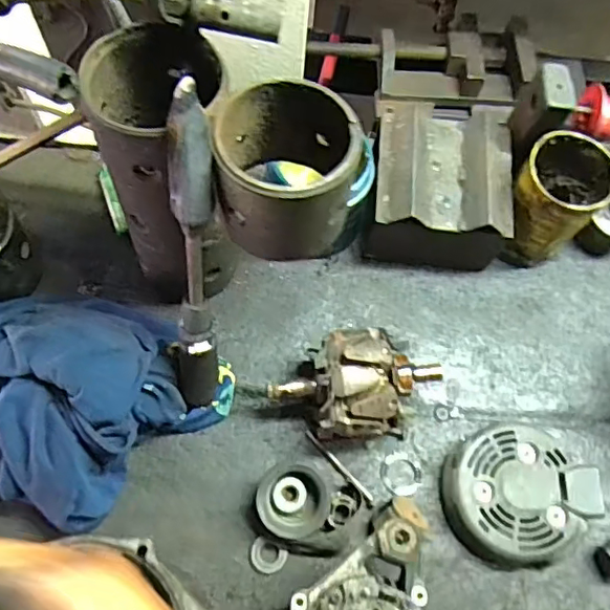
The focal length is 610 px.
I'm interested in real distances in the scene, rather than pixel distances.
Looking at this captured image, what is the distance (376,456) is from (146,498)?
194 mm

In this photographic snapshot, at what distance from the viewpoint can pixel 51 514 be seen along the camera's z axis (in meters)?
0.447

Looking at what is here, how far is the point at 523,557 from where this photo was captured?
465 millimetres

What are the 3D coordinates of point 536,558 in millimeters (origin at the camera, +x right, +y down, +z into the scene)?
(178, 194, 465)

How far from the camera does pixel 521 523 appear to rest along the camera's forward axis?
1.548 feet

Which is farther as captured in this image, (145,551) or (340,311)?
(340,311)

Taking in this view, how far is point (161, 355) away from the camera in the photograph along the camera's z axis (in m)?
0.485

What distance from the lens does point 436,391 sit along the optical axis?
53.4 centimetres

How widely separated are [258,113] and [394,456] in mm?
297

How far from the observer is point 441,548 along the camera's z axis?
486 millimetres

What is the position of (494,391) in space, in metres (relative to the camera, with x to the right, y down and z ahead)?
(0.169, 0.077, 0.540)

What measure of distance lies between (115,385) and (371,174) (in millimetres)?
269

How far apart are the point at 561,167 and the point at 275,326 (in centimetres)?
30.1

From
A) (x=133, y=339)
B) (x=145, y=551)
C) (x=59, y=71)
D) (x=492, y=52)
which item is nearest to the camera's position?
(x=59, y=71)

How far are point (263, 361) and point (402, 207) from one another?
0.180 metres

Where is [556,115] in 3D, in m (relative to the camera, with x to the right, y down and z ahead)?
(0.211, -0.159, 0.508)

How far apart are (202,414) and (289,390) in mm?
81

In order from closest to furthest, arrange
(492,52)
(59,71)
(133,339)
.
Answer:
(59,71)
(133,339)
(492,52)

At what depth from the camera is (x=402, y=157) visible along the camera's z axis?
20.77 inches

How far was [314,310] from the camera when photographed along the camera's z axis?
22.08 inches

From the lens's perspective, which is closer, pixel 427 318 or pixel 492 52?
pixel 427 318

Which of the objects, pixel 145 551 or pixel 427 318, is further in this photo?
pixel 427 318

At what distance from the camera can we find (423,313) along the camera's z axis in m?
0.565
